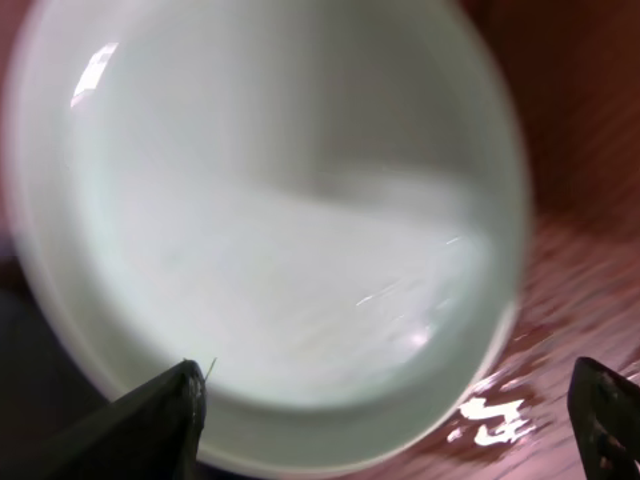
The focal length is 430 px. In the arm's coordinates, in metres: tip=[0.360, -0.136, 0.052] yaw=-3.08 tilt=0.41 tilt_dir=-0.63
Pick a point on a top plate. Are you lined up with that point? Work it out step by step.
Top plate: pixel (268, 199)
Spot straight below the gripper: (432, 312)
Gap right in the picture: about -0.060 m
Gap up in the picture: about 0.038 m
Picture right, in the arm's axes = (cos(yaw), sin(yaw)) = (cos(-3.08), sin(-3.08)) = (-0.998, -0.062)
Picture up, in the arm's axes = (-sin(yaw), cos(yaw)) = (0.062, -0.998)
Move = gap right * picture right + gap up * picture up = -0.060 * (-0.998, -0.062) + 0.038 * (0.062, -0.998) = (0.062, -0.034) m
New position = tip + move = (0.360, -0.136) + (0.062, -0.034) = (0.422, -0.170) m
Length of the move = sqrt(0.062^2 + (-0.034)^2) = 0.071 m
Lined up (within 0.02 m)? 0.071 >= 0.02, so no
